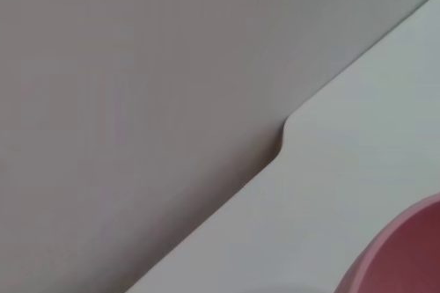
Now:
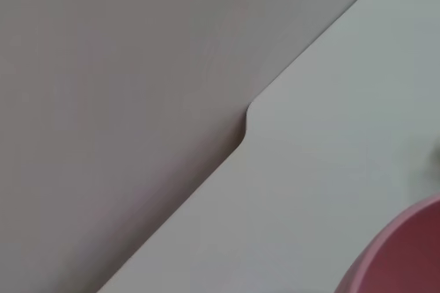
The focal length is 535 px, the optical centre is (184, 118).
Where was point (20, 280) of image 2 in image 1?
[46, 278]
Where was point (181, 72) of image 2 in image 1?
[227, 79]
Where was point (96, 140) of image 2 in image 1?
[136, 141]
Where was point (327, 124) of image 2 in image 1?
[368, 146]
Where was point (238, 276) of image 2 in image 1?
out of view
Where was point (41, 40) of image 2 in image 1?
[98, 34]
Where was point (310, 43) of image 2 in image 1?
[353, 60]
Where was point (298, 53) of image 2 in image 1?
[341, 69]
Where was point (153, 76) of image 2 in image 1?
[200, 80]
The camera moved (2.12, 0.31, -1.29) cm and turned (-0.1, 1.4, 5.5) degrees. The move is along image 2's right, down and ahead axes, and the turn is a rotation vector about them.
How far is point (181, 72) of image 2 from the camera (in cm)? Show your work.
Same point in image 1: (227, 79)
Lens distortion: small
With the camera's turn undone = (227, 79) rotated by (0.1, -1.4, -5.5) degrees = (210, 75)
Parallax in x = 210 - 181 = 29 px
Pixels from centre = 210 - 184 = 26 px
Depth = (focal length × move right - pixels from centre × move ahead) / parallax = (535 × 2.12 - 26 × (-1.29)) / 29 = (1134.2 - (-33.54)) / 29 = 1167.74 / 29 = 40.3 cm
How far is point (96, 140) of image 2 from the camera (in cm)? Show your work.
Same point in image 1: (136, 141)
Lens distortion: small
With the camera's turn undone = (136, 141) rotated by (0.1, -1.4, -5.5) degrees = (125, 145)
Parallax in x = 125 - 96 = 29 px
Pixels from centre = 125 - 184 = -59 px
Depth = (focal length × move right - pixels from centre × move ahead) / parallax = (535 × 2.12 - (-59) × (-1.29)) / 29 = (1134.2 - 76.11) / 29 = 1058.09 / 29 = 36.5 cm
